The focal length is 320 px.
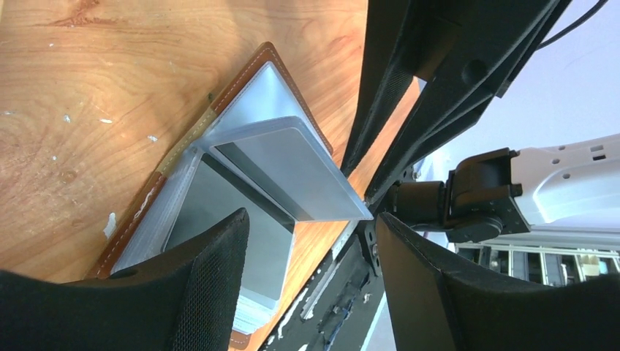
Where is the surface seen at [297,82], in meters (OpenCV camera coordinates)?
(-0.014, -0.077, 0.254)

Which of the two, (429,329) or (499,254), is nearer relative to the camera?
(429,329)

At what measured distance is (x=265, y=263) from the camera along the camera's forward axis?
7.21 inches

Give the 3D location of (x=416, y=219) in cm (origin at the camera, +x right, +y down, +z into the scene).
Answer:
(11.7, 4.7, 36.7)

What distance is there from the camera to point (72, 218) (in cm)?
12.2

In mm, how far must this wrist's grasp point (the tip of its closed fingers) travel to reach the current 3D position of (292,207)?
54

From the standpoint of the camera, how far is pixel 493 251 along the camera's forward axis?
482.2 cm

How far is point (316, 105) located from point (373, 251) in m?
0.169

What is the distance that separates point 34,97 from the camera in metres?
0.114

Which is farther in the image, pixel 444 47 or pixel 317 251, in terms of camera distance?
pixel 317 251

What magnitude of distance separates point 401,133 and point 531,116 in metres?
0.553

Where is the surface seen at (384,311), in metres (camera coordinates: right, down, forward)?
(0.084, 0.162, 0.383)

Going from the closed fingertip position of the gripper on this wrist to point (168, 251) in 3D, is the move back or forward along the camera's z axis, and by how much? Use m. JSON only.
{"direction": "back", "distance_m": 0.054}

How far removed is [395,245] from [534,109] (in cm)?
58.3

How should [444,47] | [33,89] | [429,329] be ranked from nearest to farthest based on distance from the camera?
[429,329]
[33,89]
[444,47]

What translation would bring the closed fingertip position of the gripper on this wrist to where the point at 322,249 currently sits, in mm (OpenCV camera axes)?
(7, 43, 125)

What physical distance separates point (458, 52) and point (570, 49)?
0.534 m

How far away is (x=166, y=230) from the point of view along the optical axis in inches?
5.36

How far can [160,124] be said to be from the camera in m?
0.155

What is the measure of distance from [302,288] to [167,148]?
15.1cm

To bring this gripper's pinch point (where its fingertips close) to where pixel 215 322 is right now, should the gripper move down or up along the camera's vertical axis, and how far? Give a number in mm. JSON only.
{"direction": "down", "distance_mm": 27}

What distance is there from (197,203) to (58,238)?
53 mm

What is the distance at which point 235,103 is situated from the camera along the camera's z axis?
17.4 centimetres

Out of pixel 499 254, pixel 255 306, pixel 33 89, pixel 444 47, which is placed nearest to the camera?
pixel 33 89

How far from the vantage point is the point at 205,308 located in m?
0.091

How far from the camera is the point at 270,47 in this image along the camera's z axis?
0.629ft

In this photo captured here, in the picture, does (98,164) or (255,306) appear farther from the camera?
(255,306)
